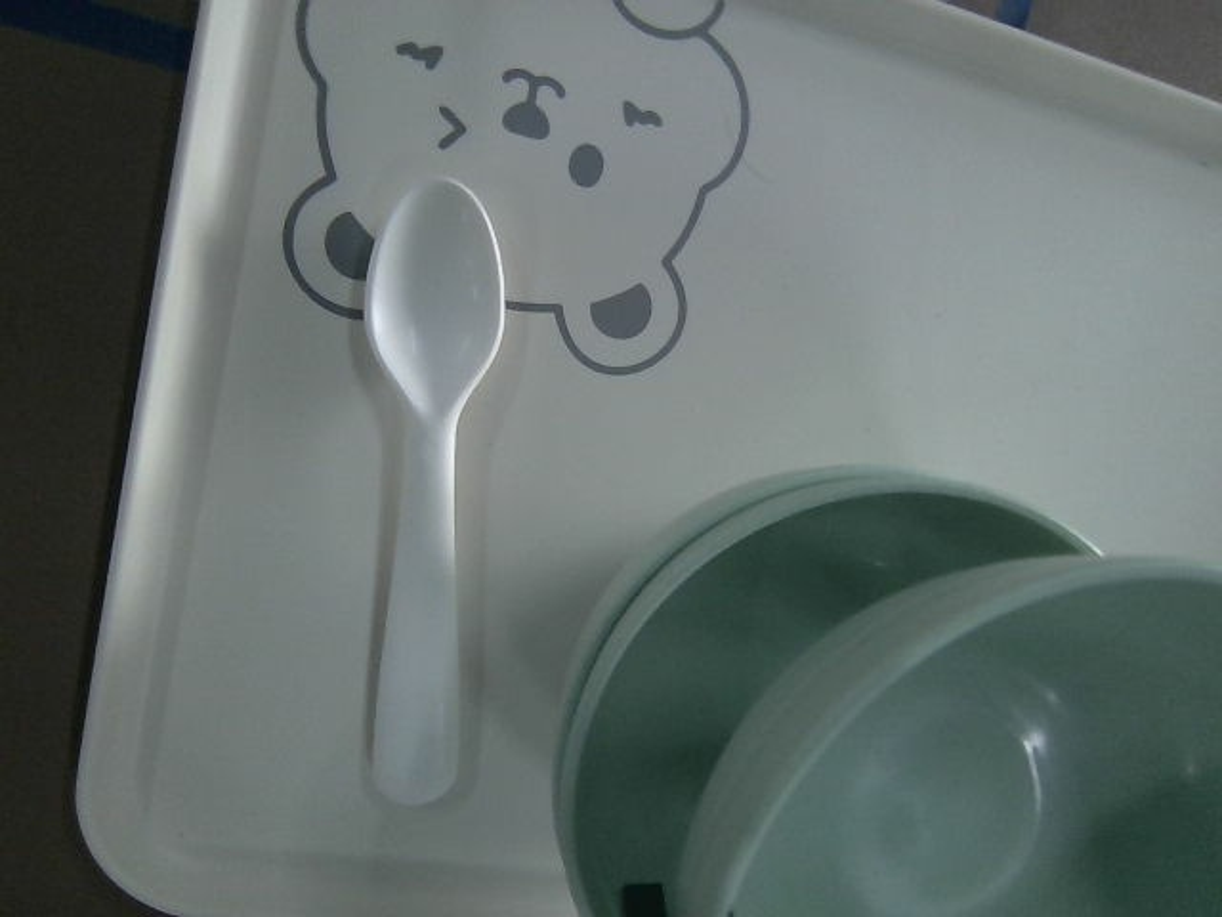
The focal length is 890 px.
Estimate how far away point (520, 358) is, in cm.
23.0
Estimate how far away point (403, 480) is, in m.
0.226
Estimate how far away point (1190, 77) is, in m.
0.260
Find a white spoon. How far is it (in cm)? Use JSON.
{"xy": [430, 440], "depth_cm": 22.1}
